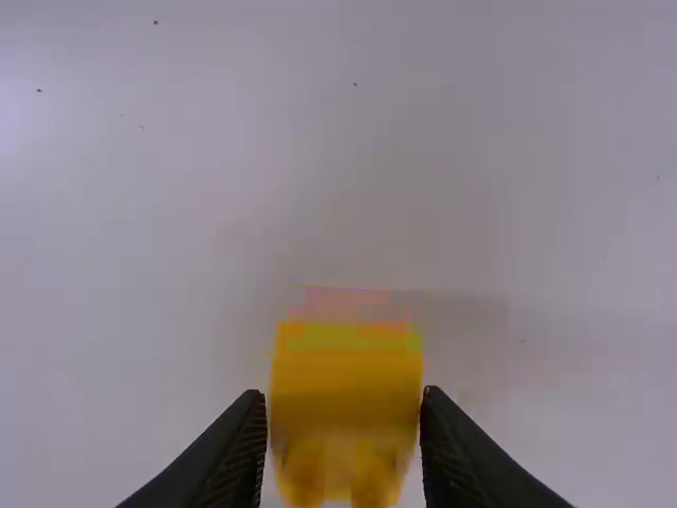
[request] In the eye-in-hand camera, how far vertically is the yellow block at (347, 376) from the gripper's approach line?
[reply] Up: 0.010 m.
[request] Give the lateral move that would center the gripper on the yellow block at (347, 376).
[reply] Right: 0.001 m.
